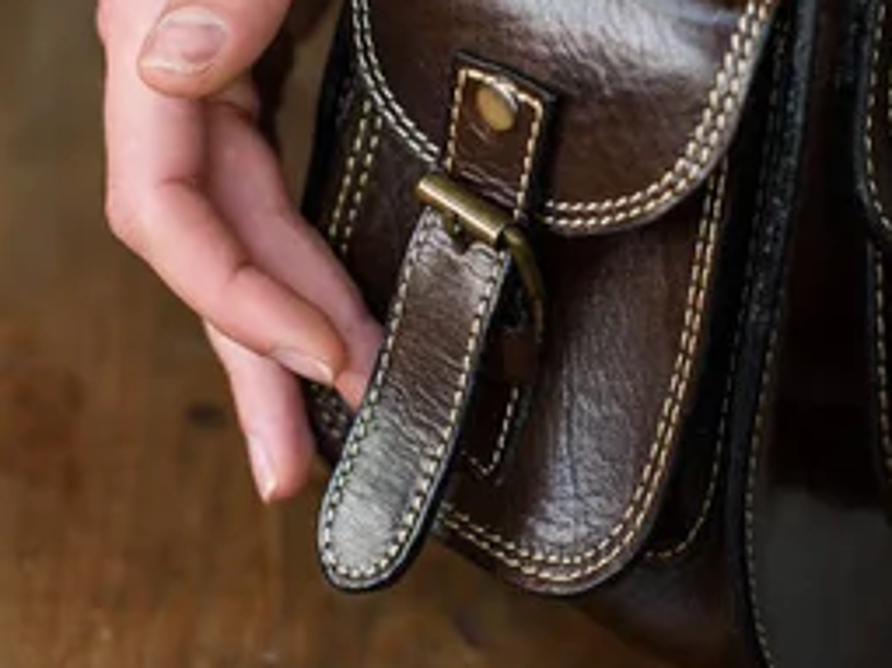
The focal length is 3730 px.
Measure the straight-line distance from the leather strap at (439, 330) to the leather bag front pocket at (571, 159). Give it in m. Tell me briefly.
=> That's roughly 0.041 m.
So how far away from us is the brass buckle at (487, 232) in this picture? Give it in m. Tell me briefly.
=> Around 0.653 m.
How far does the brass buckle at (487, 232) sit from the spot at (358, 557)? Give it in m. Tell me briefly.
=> ~0.065 m
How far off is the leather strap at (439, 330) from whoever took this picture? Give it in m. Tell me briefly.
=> It's about 0.661 m away.
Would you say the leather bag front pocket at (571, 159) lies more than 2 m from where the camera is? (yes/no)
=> no
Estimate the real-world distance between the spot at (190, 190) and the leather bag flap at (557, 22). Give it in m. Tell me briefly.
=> 0.095 m or so.
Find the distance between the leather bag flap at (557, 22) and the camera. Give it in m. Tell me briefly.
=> Approximately 0.644 m.
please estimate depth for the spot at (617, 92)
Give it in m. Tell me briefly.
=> 0.640 m, roughly.
